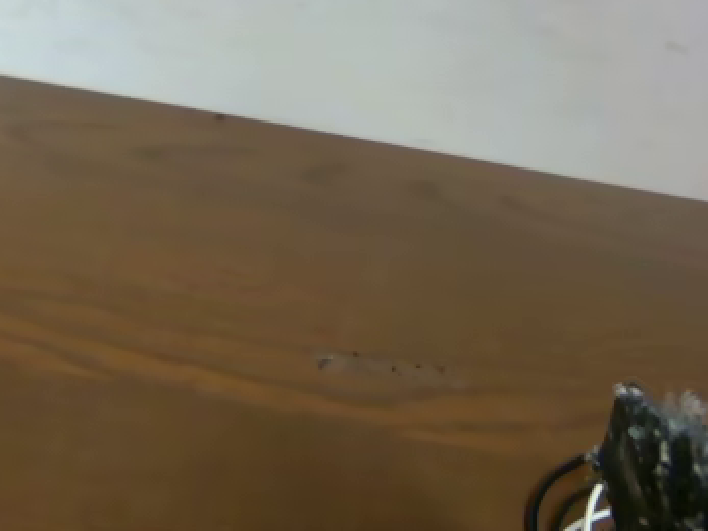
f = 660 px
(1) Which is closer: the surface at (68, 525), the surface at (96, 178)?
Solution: The surface at (68, 525).
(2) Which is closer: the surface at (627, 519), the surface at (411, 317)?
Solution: The surface at (627, 519).
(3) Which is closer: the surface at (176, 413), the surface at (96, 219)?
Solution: The surface at (176, 413).
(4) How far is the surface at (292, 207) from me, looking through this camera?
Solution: 19.1 inches.
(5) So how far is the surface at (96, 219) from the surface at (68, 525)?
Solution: 8.7 inches.
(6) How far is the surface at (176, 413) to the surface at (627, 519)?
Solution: 9.5 inches.
